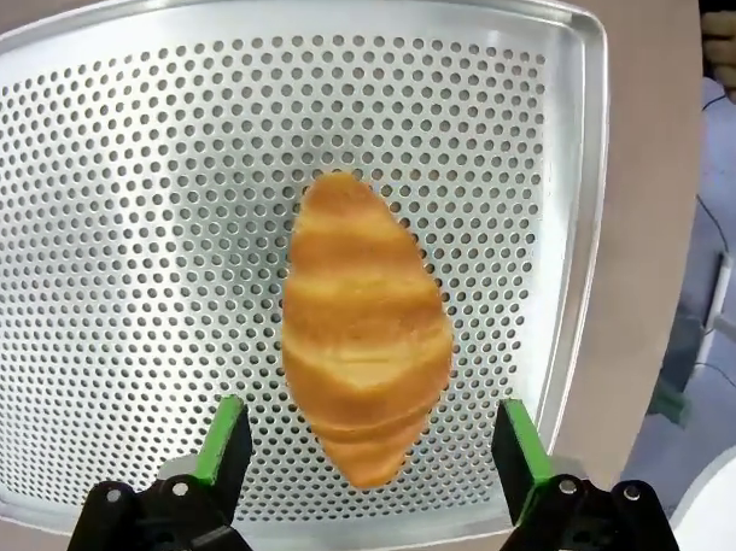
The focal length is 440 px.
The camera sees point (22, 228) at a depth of 16 cm.
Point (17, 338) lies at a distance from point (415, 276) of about 21 cm.
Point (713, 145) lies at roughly 112 cm from the camera.
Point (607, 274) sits 20 cm from the camera.
